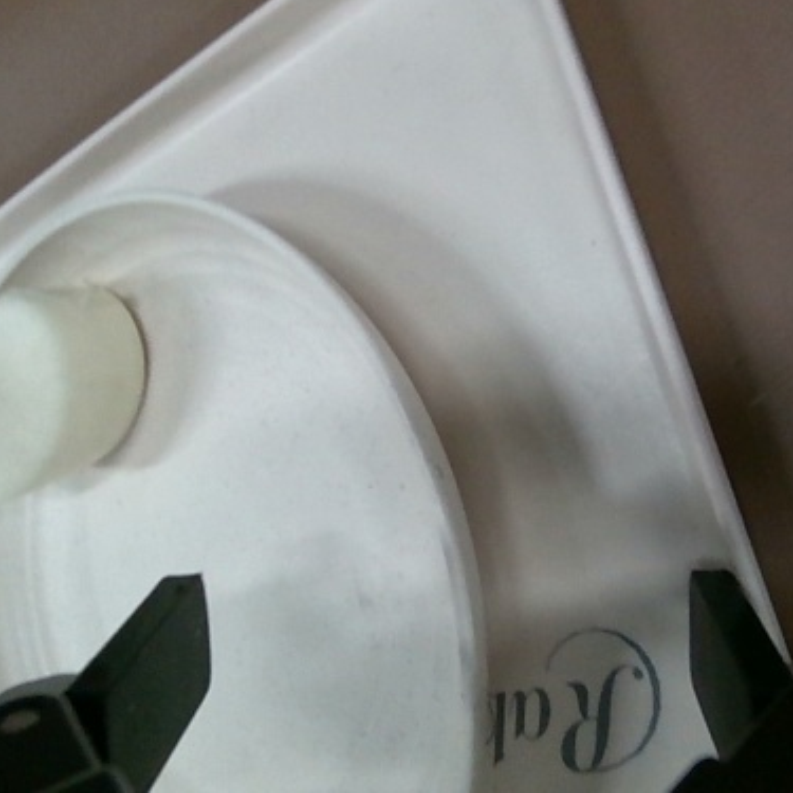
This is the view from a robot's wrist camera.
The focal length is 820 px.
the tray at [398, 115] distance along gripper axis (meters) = 0.048
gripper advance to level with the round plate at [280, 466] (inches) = 1.8
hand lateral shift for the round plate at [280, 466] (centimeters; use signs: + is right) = -4.6
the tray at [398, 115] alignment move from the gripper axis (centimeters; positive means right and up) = (-1.5, 9.7)
